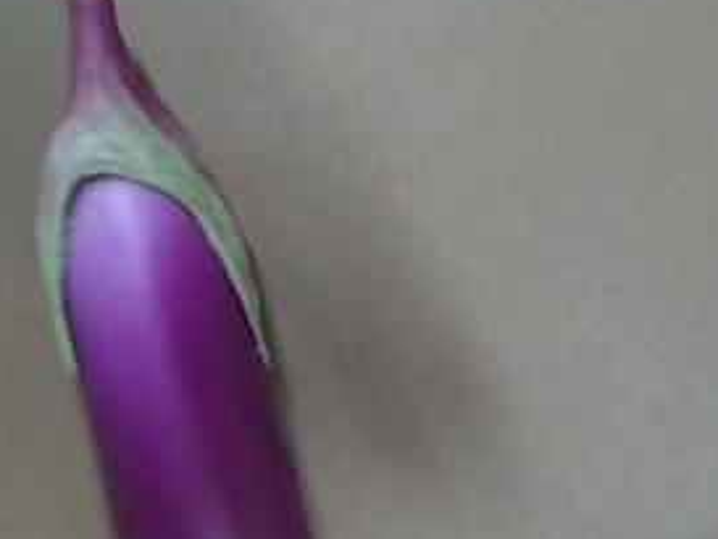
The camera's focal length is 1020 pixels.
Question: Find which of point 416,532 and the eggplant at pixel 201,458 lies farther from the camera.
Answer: point 416,532

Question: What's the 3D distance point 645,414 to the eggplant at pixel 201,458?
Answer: approx. 0.094 m

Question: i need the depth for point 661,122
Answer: approx. 0.210 m

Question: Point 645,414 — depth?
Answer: approx. 0.211 m

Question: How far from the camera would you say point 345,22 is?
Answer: approx. 0.212 m

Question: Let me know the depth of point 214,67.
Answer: approx. 0.213 m

